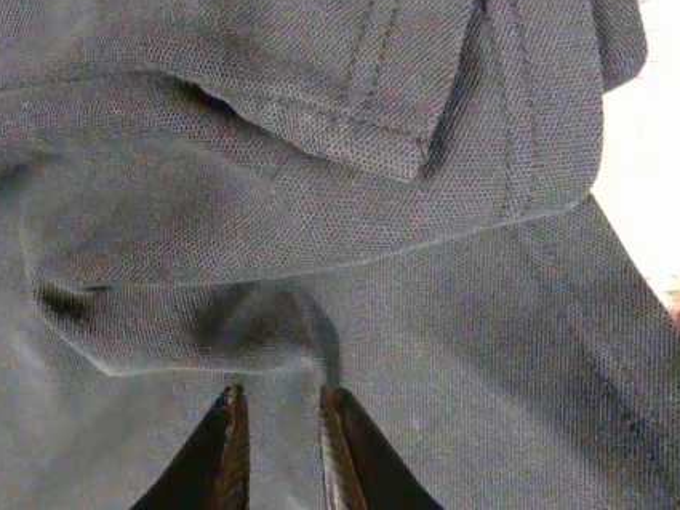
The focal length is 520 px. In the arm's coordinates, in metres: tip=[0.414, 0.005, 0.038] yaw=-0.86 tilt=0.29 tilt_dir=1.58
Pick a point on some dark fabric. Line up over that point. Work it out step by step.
Dark fabric: at (192, 163)
Going straight down, the gripper lands at: (333, 313)
Offset right in the picture: about -0.035 m
Offset up in the picture: about 0.039 m
Picture right, in the arm's axes = (cos(yaw), sin(yaw)) = (cos(-0.86), sin(-0.86)) = (0.652, -0.758)
Picture up, in the arm's axes = (-sin(yaw), cos(yaw)) = (0.758, 0.652)
Move = offset right * picture right + offset up * picture up = -0.035 * (0.652, -0.758) + 0.039 * (0.758, 0.652) = (0.007, 0.052) m
Goal = tip + move = (0.414, 0.005) + (0.007, 0.052) = (0.421, 0.057) m
Distance to move = sqrt(0.007^2 + 0.052^2) = 0.052 m
Lined up already (within 0.02 m)? 0.052 >= 0.02, so no
